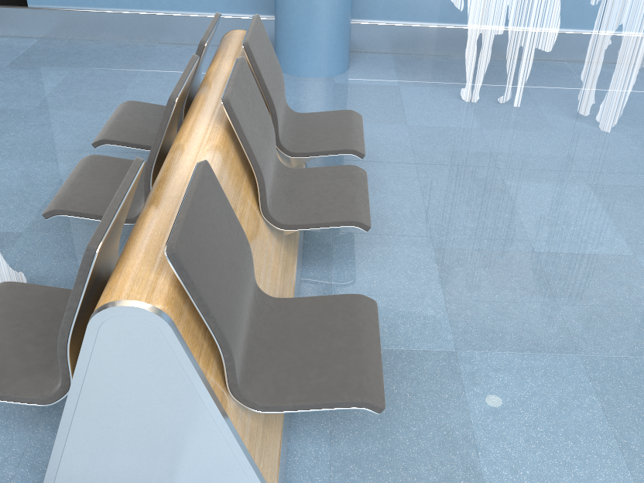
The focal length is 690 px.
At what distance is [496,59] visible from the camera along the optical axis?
578 centimetres

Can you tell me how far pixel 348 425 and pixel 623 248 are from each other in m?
1.83

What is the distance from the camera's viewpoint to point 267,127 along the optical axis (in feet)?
9.46

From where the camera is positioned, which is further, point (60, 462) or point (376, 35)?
point (376, 35)

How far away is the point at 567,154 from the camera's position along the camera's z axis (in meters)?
4.26

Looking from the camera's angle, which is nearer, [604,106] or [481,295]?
[481,295]

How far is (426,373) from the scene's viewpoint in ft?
8.48

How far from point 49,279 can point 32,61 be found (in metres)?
2.97

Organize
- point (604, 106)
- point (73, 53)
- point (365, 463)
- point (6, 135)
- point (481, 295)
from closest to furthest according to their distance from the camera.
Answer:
1. point (365, 463)
2. point (481, 295)
3. point (6, 135)
4. point (604, 106)
5. point (73, 53)

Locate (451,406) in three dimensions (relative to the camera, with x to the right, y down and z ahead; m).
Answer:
(0.46, 0.59, 2.45)

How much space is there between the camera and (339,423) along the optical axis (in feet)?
7.76

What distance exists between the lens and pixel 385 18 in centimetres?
569

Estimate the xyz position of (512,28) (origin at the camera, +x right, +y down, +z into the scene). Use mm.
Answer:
(1284, -1441, 4621)

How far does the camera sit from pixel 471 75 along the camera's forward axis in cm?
484

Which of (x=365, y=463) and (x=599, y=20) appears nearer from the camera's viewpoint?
(x=365, y=463)

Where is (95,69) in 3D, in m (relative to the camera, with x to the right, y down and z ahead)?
(-1.71, -1.30, 5.22)

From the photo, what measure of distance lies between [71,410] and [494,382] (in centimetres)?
150

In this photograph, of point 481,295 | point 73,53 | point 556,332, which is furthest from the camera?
point 73,53

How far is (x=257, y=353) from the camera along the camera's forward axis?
207 cm

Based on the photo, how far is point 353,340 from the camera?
2113mm

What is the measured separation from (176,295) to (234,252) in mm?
329

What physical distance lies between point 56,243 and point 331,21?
9.06ft

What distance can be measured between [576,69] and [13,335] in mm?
4981
